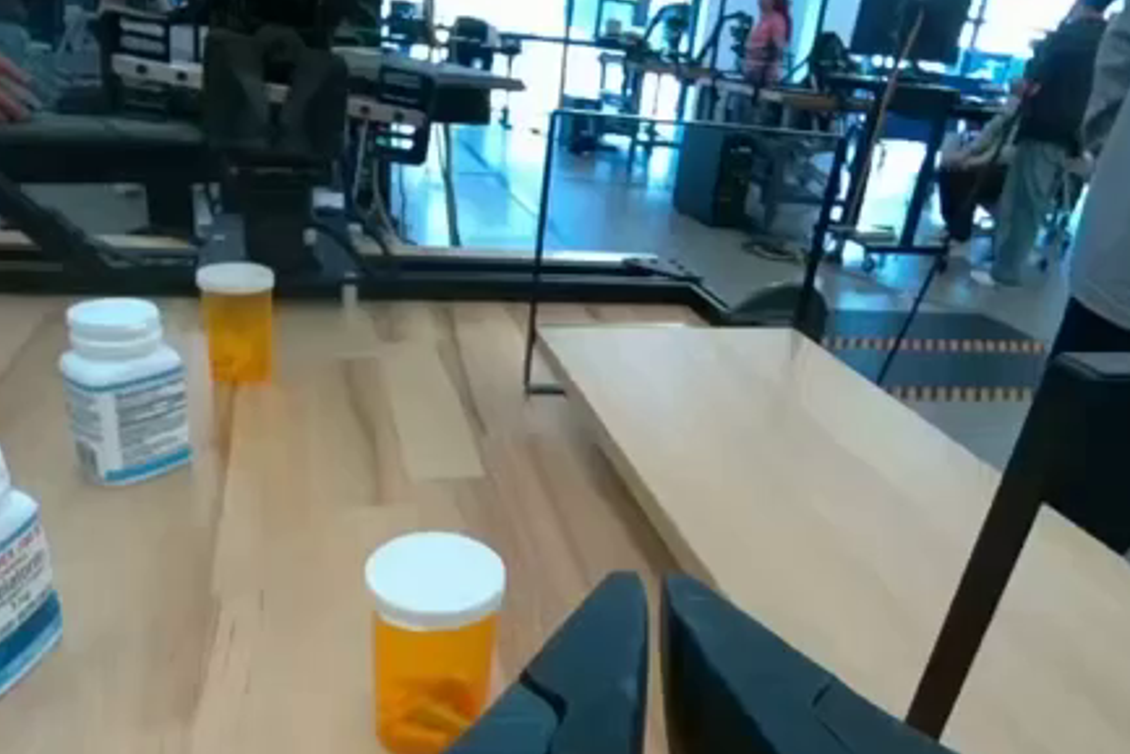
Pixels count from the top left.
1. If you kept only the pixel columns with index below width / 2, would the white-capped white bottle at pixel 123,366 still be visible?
yes
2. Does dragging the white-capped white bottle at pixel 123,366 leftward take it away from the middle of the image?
yes
